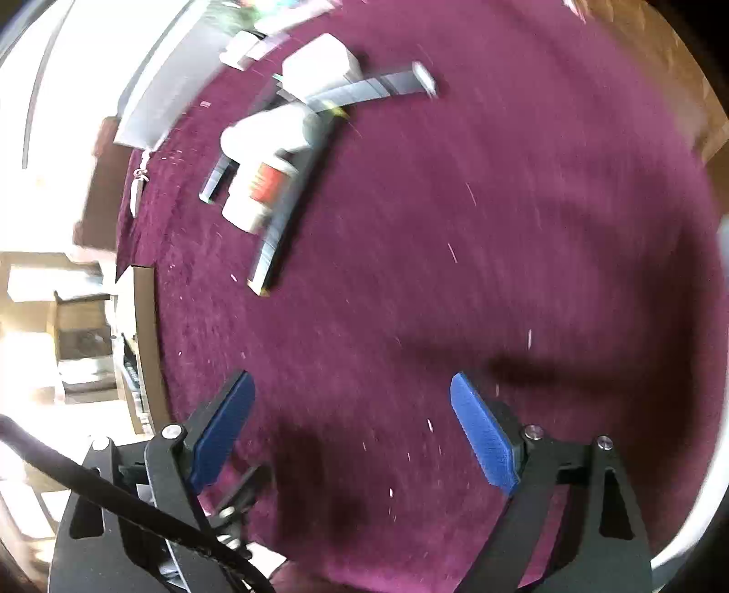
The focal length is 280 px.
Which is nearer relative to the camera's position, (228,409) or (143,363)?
(228,409)

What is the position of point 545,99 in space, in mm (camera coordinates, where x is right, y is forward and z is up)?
(105, 93, 107)

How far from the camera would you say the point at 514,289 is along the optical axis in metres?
0.114

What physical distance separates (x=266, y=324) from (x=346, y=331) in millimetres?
72

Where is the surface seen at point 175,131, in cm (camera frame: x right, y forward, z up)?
(-30.7, 35.3, 29.5)

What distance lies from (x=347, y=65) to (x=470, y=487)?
272 millimetres

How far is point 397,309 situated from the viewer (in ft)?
0.483

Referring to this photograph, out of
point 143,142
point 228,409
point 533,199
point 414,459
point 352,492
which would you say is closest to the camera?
point 228,409

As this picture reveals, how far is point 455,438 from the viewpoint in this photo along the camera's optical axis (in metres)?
0.128

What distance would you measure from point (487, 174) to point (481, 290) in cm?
5.9

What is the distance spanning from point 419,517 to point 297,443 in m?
0.104

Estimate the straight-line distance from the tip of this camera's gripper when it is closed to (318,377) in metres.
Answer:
0.055

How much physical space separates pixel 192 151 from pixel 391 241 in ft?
1.069

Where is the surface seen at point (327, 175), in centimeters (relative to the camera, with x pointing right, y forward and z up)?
(-1.6, 17.3, 8.2)

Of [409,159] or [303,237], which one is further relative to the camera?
[303,237]

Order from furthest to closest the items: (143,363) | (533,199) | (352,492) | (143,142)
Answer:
(143,142), (143,363), (352,492), (533,199)

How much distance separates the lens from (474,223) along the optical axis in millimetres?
124

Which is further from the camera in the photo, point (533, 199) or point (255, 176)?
point (255, 176)

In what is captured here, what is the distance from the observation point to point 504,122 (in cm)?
11.0

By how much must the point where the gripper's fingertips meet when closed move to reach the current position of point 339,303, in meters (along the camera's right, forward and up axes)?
(-0.008, 0.038, 0.034)

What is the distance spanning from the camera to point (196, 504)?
4.5cm

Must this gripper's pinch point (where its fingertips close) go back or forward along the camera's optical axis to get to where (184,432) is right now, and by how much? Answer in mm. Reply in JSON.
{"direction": "back", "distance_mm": 64}

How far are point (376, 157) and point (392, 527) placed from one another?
0.797ft

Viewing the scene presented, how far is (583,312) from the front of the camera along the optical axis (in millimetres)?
95

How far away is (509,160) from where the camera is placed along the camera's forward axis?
0.364ft

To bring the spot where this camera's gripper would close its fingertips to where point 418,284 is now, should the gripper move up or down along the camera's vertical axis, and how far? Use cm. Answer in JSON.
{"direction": "up", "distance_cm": 4.4}

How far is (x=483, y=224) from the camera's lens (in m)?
0.121
